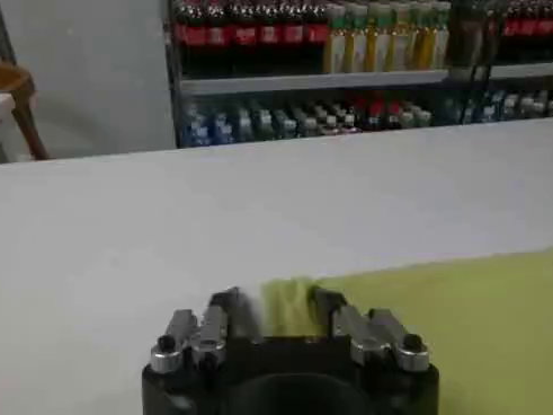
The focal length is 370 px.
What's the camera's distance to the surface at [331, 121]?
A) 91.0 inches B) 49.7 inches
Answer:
B
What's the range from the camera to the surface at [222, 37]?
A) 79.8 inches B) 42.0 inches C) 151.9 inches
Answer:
B
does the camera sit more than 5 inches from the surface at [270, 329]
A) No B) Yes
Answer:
B
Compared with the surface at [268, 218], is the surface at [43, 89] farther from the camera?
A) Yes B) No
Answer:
A
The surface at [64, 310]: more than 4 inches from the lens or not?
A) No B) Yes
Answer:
B
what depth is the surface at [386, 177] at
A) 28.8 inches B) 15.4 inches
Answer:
B
